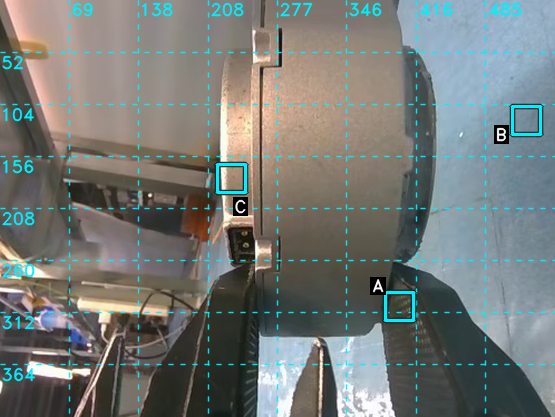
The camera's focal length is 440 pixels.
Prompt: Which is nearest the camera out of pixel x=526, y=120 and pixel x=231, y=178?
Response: pixel x=231, y=178

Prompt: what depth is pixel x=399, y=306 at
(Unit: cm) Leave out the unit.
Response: 8.2

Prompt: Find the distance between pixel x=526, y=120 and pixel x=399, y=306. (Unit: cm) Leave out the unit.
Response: 12.2

